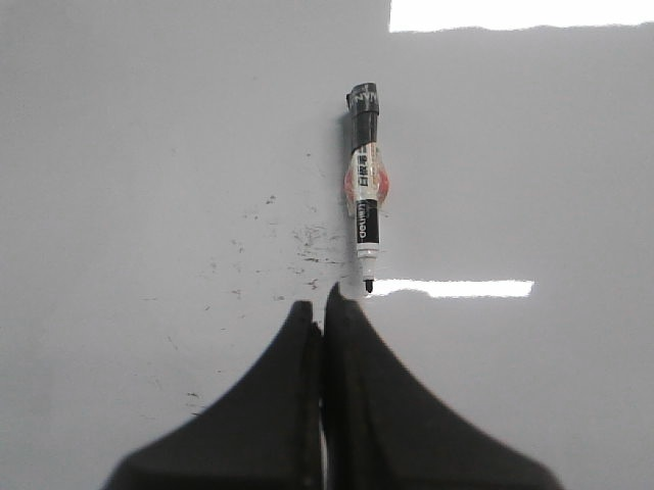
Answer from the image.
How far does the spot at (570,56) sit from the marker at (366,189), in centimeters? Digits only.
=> 18.1
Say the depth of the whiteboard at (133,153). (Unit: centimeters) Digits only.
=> 35.1
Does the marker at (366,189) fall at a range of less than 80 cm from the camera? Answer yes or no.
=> Yes
